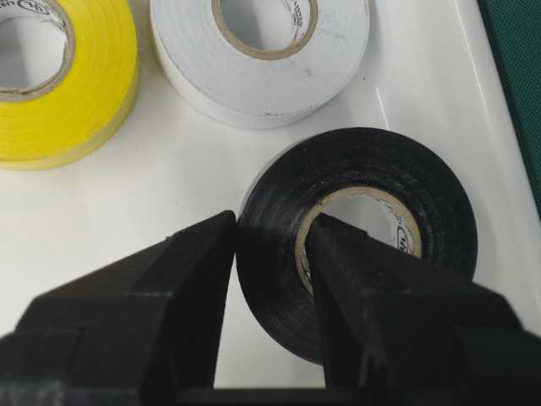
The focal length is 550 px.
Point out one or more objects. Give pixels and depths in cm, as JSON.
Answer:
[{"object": "white roll", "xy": [262, 59], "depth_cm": 18.6}, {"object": "yellow roll", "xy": [59, 84], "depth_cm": 17.3}]

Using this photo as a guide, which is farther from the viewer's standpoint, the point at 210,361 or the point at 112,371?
the point at 210,361

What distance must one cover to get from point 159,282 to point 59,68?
4.23 inches

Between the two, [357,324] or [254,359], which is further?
[254,359]

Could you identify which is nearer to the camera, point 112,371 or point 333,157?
point 112,371

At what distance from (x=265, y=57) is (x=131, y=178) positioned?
0.206 ft

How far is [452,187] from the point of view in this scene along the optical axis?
0.457ft

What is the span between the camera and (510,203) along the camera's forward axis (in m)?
0.206

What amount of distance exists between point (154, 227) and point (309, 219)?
77mm

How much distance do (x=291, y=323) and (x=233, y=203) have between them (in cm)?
7.2

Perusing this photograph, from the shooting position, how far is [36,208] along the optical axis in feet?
0.613

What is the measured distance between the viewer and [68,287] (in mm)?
94

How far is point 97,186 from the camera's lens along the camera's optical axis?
0.627ft

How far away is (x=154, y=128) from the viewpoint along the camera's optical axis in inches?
7.73

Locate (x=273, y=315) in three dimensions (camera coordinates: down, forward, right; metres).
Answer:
(0.026, 0.139, 0.002)

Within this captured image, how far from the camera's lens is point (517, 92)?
8.82 inches

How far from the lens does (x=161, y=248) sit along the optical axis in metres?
0.119

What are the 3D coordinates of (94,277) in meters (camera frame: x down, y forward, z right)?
(0.012, 0.098, -0.031)
